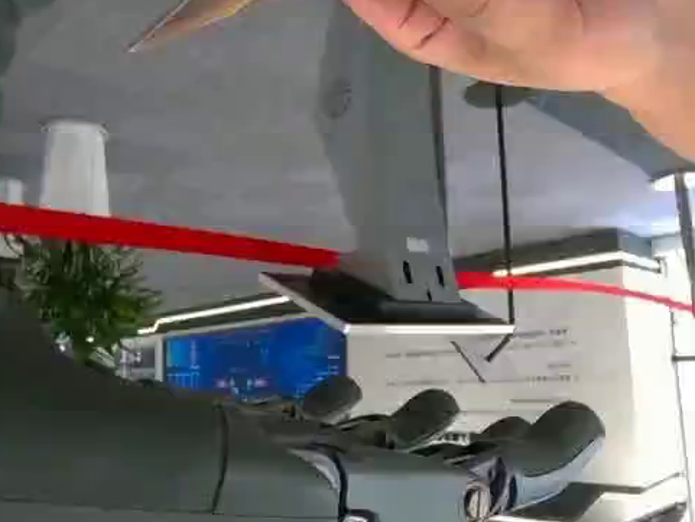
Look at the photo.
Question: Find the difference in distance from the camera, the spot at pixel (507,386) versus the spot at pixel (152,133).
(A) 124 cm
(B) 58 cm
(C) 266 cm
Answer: (C)

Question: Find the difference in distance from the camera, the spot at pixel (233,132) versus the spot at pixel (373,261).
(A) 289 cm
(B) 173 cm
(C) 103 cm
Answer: (B)

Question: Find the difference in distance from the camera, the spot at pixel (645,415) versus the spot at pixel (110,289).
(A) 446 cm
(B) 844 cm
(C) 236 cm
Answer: (C)

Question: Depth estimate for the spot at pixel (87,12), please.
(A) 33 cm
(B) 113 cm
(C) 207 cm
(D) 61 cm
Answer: (C)

